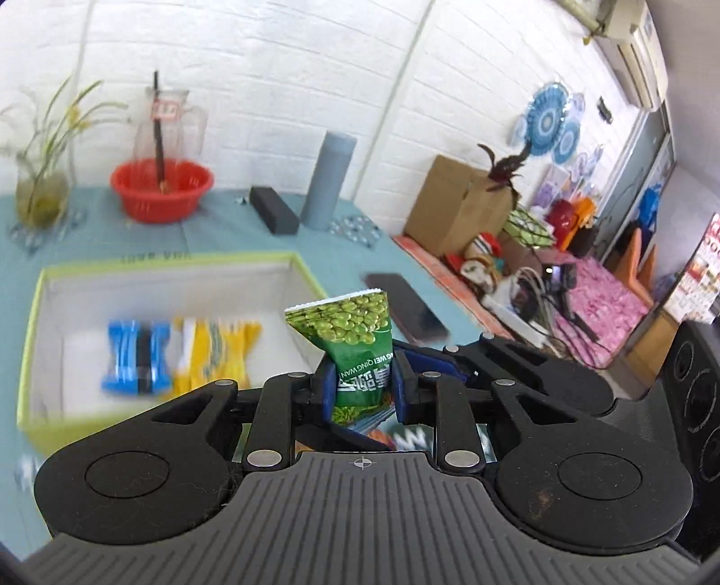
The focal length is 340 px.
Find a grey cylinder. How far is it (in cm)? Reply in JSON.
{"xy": [336, 151], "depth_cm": 55.3}
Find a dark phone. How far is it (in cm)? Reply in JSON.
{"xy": [418, 323], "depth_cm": 48.3}
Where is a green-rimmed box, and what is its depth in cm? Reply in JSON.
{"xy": [181, 289], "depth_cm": 30.4}
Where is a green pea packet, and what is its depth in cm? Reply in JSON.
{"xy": [366, 350], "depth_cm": 13.4}
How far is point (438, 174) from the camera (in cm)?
87.7
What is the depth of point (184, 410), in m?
0.077
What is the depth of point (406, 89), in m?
0.696
